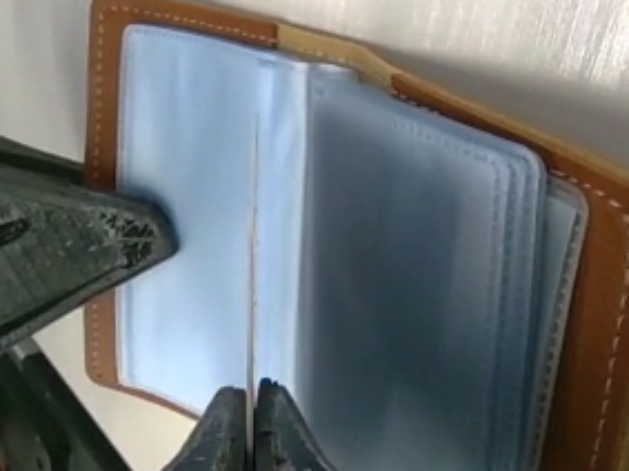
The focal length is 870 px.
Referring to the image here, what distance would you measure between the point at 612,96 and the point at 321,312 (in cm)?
6.8

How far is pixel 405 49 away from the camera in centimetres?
15.1

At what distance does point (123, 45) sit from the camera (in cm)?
19.5

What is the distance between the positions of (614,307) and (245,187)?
0.08 m

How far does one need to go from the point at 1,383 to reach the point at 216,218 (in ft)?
0.74

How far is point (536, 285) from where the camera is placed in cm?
13.0

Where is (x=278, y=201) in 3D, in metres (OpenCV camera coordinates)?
(-0.007, -0.006, 0.169)

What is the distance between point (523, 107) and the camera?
134 millimetres

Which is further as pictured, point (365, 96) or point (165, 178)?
point (165, 178)

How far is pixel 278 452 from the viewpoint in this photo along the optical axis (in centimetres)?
10.9

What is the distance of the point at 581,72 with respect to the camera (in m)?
0.12

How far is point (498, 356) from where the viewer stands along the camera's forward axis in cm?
13.7

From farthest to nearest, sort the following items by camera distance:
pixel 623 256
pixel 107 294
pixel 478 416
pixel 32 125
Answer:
1. pixel 32 125
2. pixel 107 294
3. pixel 478 416
4. pixel 623 256

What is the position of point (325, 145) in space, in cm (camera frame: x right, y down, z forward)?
(0.2, -1.6, 15.6)

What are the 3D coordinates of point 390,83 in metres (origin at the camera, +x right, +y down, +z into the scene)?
(0.013, -0.025, 0.149)

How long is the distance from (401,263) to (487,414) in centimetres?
2.9

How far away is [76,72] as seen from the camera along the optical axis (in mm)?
260

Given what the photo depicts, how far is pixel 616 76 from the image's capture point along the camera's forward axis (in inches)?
4.75

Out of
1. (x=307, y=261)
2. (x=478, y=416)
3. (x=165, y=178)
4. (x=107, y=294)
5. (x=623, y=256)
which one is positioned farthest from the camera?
(x=107, y=294)

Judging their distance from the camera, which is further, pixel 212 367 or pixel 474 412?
pixel 212 367

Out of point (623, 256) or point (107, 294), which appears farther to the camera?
point (107, 294)

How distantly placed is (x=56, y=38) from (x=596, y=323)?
0.20 meters
